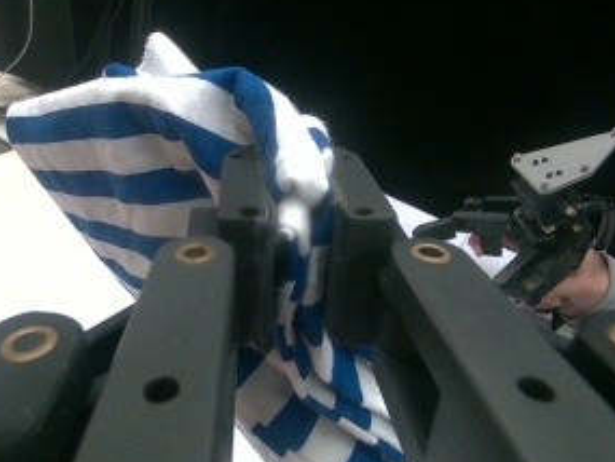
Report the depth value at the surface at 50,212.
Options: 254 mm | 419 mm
419 mm
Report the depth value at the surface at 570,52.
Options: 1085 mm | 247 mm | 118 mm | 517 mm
1085 mm
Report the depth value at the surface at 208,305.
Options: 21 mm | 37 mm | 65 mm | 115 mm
65 mm
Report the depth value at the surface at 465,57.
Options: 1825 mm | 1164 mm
1164 mm
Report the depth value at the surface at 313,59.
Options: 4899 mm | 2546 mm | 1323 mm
1323 mm
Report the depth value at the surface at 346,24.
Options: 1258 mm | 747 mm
1258 mm
